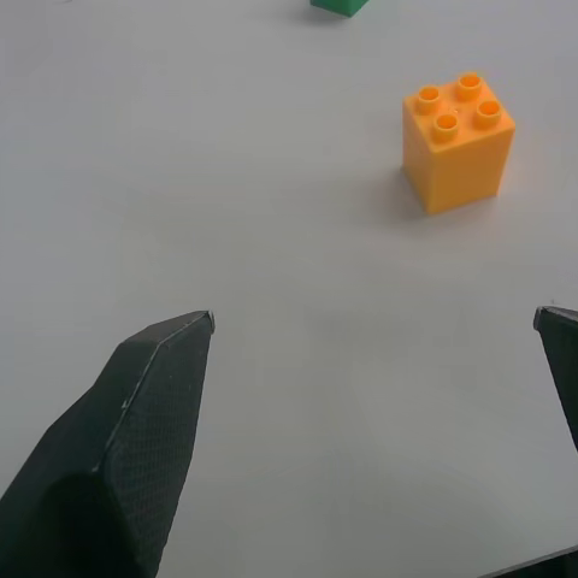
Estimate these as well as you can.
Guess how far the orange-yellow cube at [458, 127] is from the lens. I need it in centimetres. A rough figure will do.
16
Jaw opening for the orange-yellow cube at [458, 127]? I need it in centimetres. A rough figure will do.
4
